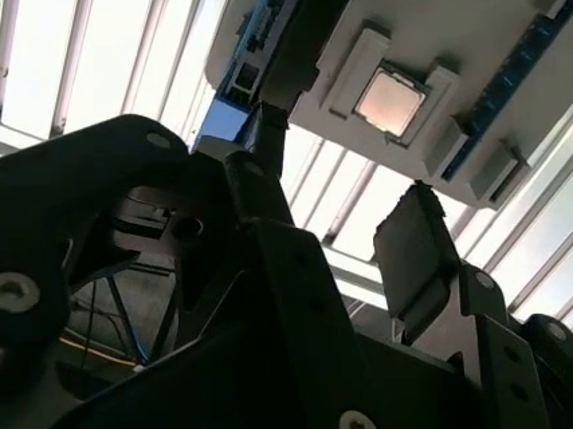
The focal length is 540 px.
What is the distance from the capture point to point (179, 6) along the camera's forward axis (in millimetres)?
308

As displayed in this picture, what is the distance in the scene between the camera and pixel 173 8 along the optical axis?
0.309 m

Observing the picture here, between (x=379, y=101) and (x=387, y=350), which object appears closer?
(x=387, y=350)

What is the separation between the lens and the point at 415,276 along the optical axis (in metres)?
0.130

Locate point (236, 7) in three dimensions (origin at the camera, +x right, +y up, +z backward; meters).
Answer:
(-0.028, 0.117, -0.299)

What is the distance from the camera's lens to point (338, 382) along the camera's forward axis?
6.9 centimetres

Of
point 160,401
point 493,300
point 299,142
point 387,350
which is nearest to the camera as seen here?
point 160,401

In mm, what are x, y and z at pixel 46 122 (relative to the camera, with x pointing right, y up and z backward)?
(-158, 61, -353)

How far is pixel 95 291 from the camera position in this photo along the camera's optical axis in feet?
4.837

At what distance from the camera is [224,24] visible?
0.306 meters

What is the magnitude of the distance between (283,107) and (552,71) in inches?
8.35

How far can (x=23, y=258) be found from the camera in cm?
6.9

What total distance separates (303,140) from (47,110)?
168 mm

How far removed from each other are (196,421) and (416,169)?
0.299 m

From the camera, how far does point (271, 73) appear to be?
0.166 meters

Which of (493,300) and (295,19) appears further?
(295,19)

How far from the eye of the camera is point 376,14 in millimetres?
291

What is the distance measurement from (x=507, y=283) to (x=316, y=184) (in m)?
0.171

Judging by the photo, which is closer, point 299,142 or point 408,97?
point 408,97

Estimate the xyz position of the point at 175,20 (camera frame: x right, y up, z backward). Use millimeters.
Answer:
(-65, 114, -313)

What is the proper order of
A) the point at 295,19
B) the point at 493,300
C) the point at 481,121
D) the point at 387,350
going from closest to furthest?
the point at 387,350
the point at 493,300
the point at 295,19
the point at 481,121

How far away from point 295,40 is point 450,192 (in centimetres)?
22.4

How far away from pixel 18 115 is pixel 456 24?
0.281 meters
